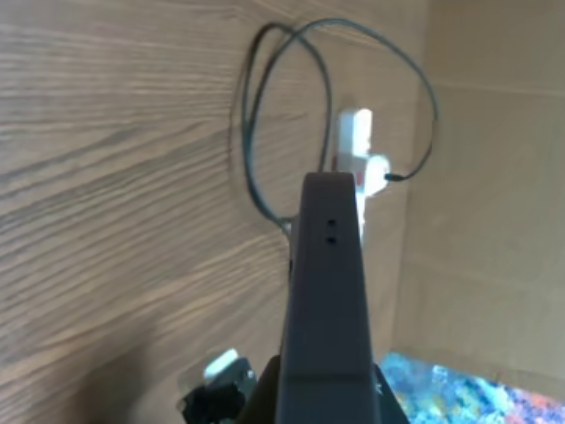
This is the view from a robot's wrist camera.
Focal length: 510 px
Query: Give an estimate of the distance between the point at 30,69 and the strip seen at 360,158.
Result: 432 mm or so.
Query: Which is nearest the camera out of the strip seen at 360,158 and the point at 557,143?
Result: It's the strip seen at 360,158.
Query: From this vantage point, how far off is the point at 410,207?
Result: About 1034 mm from the camera.
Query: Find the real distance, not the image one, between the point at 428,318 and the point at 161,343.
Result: The distance is about 780 mm.
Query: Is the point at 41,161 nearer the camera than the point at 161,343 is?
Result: Yep
